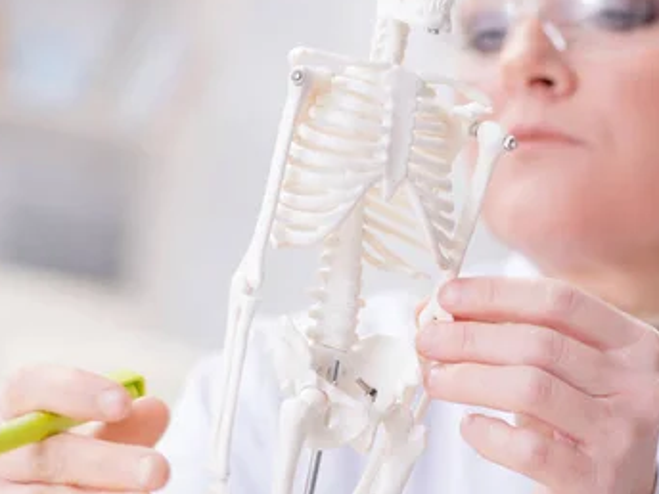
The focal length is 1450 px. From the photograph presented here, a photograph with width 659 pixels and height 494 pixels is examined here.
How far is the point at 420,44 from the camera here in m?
1.42

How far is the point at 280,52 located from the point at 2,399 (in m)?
3.47

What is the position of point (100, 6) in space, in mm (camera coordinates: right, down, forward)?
(-638, -670, 4030)

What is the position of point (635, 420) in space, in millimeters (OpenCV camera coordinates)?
(163, 92, 772)

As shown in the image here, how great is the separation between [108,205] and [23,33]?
1.77ft

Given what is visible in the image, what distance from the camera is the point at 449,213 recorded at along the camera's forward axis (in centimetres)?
76

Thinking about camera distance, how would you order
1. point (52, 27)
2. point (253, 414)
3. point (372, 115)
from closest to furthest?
point (372, 115) → point (253, 414) → point (52, 27)

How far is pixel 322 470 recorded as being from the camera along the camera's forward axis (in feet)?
3.82

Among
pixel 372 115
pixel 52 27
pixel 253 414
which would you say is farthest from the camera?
pixel 52 27

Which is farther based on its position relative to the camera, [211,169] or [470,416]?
[211,169]

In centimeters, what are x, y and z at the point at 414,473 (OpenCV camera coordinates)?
(7, 19, 122)

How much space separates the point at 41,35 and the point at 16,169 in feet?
1.29

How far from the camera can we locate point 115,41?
4.05 m

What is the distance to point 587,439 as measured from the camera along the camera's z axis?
77 cm

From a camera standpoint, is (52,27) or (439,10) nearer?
(439,10)

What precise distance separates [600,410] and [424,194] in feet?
0.49

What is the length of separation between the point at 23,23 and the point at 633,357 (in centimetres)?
337

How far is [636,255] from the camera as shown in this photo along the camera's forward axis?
4.29ft

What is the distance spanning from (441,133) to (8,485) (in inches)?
13.3

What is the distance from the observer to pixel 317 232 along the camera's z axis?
73 centimetres

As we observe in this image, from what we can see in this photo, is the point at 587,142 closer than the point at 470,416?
No

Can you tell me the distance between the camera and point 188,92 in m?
3.86

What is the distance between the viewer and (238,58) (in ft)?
14.0
